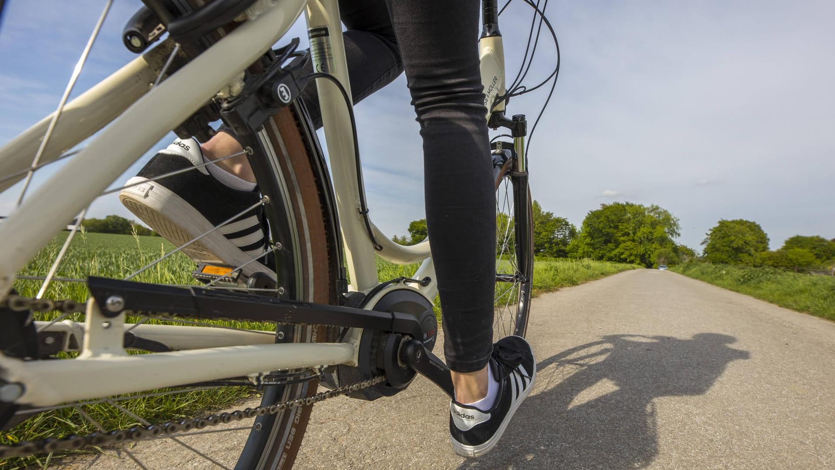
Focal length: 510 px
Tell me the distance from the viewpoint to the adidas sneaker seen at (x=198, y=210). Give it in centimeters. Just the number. 67.0
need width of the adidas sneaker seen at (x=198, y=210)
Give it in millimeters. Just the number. 98
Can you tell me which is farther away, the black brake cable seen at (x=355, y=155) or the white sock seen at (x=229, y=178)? black brake cable
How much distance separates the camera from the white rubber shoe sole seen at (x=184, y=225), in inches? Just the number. 26.2
